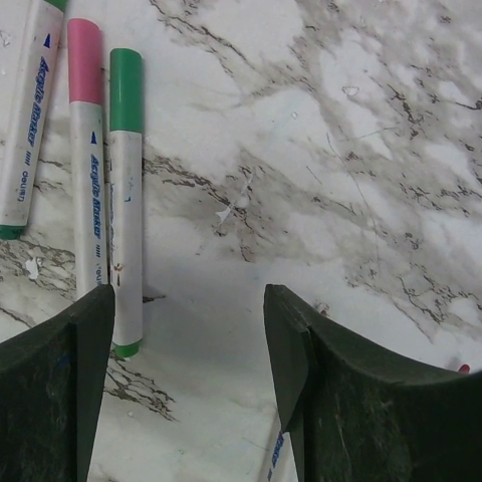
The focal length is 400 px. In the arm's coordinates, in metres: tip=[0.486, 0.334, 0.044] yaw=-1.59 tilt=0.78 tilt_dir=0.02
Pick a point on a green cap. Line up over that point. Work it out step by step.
Green cap: at (127, 64)
Spot straight below the gripper: (192, 280)
Gap right in the picture ≈ -0.024 m
Gap up in the picture ≈ 0.086 m
Picture right, in the arm's axes = (cos(yaw), sin(yaw)) = (cos(-1.59), sin(-1.59)) = (-0.019, -1.000)
Picture up, in the arm's axes = (-sin(yaw), cos(yaw)) = (1.000, -0.019)
Move = gap right * picture right + gap up * picture up = -0.024 * (-0.019, -1.000) + 0.086 * (1.000, -0.019) = (0.086, 0.022) m
Goal = tip + move = (0.486, 0.334) + (0.086, 0.022) = (0.572, 0.356) m
Distance to move = sqrt(0.086^2 + 0.022^2) = 0.089 m
Lined up before the move (within 0.02 m)? 0.089 >= 0.02, so no
